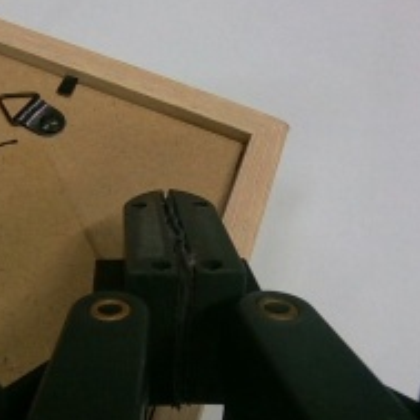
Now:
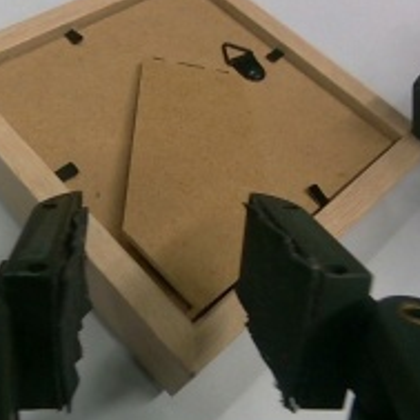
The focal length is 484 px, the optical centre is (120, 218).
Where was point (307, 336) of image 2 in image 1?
on the gripper
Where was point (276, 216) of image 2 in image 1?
on the gripper
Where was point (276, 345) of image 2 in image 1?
on the gripper
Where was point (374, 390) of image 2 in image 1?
on the gripper
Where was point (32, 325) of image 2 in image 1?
on the gripper
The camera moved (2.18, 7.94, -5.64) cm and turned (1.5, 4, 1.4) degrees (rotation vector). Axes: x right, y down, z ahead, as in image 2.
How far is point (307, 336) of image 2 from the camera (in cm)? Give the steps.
Same point in image 1: it moves with the camera, so can't triangulate
Depth: about 7.3 cm
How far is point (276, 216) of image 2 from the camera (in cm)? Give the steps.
Same point in image 1: it moves with the camera, so can't triangulate
Depth: about 8.8 cm
